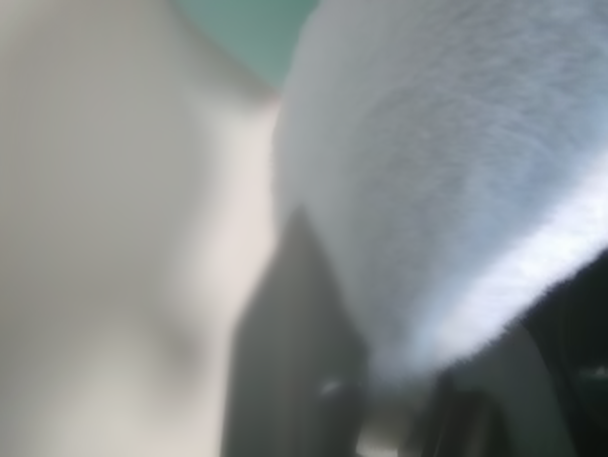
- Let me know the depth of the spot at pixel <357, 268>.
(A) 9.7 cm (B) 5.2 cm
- A
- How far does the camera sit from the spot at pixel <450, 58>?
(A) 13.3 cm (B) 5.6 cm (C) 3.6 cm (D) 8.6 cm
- D
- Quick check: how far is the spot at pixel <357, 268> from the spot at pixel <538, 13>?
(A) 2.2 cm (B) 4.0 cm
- B
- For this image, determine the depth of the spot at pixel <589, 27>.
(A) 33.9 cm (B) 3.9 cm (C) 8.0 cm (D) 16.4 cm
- C
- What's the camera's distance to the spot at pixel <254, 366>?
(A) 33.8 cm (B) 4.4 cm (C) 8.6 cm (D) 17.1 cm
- C
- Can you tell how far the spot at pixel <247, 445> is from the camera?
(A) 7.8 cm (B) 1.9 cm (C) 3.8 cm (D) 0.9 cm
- A
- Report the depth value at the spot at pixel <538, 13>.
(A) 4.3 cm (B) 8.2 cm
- B
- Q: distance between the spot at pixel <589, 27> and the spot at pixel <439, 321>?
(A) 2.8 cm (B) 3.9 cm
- B
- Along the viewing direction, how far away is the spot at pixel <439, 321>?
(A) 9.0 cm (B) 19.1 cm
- A
